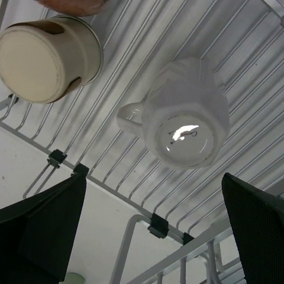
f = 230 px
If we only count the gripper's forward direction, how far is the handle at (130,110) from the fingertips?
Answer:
12 cm.
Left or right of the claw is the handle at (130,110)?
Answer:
Left.
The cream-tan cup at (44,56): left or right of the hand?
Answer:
Left.
